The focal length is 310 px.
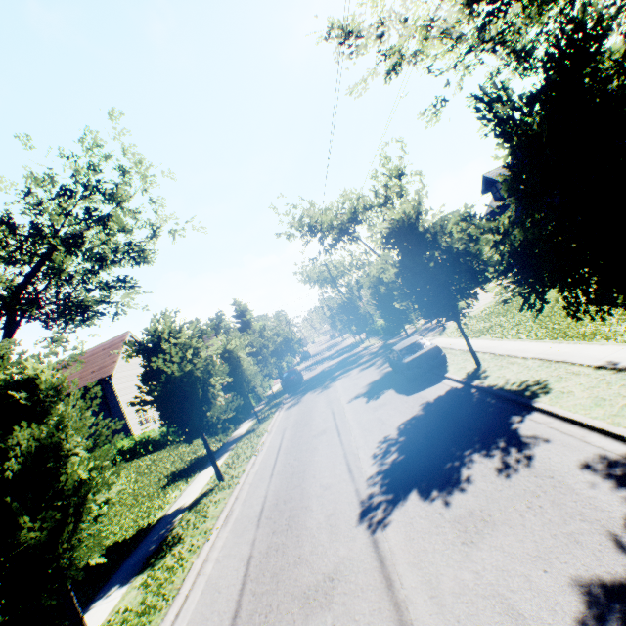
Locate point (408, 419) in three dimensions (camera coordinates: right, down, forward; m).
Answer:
(3.16, 3.51, 10.36)

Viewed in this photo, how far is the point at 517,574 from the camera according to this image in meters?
3.96

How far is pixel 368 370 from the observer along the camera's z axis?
21922 mm

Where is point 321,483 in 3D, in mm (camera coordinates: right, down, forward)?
(231, 4746, 8703)

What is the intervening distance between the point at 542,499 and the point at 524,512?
37 centimetres

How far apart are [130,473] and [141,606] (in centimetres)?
1566

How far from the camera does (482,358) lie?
500 inches

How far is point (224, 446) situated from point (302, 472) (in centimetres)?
1022

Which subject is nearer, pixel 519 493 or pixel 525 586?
pixel 525 586

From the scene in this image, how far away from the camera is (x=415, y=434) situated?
9.02m

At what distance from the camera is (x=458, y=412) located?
30.2ft

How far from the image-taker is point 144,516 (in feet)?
40.2

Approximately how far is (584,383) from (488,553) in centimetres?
522

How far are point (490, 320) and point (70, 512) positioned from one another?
20551mm

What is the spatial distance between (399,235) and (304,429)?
31.6 feet

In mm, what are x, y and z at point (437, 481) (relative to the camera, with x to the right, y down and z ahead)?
(2582, 3493, 6480)

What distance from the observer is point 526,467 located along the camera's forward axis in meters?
5.75

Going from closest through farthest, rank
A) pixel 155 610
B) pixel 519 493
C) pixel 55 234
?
pixel 519 493 < pixel 155 610 < pixel 55 234

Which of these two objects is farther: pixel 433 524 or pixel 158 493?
pixel 158 493

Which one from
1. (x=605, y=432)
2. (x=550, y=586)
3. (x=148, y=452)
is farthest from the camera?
(x=148, y=452)

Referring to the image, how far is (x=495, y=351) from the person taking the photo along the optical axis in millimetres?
12836

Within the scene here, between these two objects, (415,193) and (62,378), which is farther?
(415,193)

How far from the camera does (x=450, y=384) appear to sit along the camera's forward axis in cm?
1177
